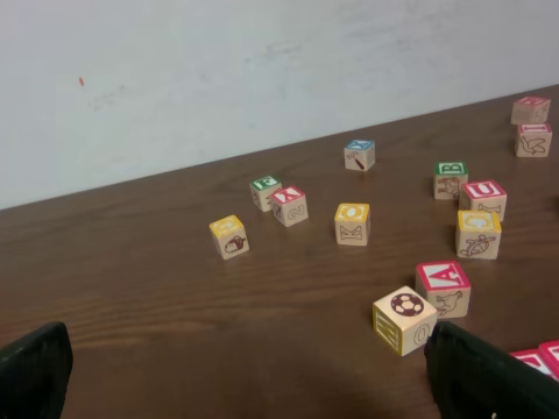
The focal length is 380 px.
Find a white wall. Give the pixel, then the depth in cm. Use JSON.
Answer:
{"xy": [218, 70], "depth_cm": 54.5}

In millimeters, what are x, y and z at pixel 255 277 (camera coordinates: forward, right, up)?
(365, -24, -66)

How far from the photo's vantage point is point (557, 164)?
17.36 inches

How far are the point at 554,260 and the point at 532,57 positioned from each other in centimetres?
42.6

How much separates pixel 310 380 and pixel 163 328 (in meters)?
0.139

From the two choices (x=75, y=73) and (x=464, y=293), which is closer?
(x=464, y=293)

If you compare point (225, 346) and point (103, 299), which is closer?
point (225, 346)

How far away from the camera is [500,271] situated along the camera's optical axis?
324 mm

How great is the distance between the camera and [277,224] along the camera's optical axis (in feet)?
1.422

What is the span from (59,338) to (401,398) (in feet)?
0.733

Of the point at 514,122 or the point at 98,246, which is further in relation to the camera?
the point at 514,122

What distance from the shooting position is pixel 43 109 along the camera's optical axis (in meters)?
0.531

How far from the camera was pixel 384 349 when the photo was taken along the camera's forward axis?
0.910ft

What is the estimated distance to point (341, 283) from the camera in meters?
0.340

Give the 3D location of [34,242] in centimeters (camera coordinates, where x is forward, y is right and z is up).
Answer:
(49.5, -34.2, -4.6)

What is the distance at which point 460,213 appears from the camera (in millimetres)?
347

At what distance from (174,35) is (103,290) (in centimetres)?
35.3

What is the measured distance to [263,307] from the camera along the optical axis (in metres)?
0.329
